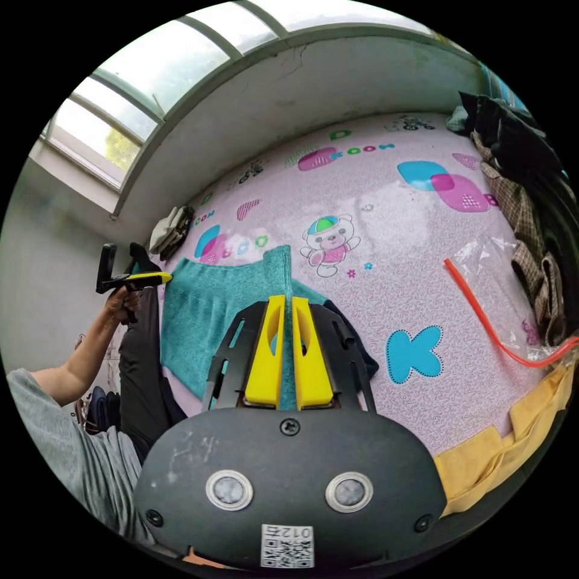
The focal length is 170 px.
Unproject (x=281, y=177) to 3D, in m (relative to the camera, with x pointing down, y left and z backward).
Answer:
(-0.418, 0.036, -0.515)

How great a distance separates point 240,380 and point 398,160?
1.910 ft

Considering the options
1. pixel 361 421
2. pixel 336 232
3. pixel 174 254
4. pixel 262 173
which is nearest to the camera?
pixel 361 421

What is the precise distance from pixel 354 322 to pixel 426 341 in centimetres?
12.3

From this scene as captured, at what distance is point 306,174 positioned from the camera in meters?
0.459

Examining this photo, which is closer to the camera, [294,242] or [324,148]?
[294,242]

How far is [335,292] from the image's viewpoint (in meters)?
0.301

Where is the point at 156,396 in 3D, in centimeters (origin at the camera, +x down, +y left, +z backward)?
(32.5, 43.5, -38.1)

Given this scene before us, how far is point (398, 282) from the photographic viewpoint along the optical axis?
253 millimetres

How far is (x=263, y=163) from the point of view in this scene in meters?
0.632

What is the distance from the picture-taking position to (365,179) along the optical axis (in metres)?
0.350

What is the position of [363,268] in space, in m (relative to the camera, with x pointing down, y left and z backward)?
(-0.049, -0.131, -0.290)

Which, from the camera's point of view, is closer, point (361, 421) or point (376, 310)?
point (361, 421)

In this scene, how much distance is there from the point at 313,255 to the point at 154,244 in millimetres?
839

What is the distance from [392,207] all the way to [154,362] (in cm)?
85.2

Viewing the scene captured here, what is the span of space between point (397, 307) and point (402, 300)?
15mm

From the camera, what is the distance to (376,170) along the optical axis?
34.3cm

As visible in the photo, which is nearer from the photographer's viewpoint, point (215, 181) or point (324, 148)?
point (324, 148)

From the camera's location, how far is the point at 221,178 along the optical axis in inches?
32.06

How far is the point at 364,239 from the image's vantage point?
30.6 cm

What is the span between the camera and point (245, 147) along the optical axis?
0.657 meters

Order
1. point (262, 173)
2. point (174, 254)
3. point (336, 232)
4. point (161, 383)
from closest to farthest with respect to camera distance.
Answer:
point (336, 232) → point (161, 383) → point (262, 173) → point (174, 254)

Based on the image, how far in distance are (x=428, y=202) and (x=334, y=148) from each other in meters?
0.397
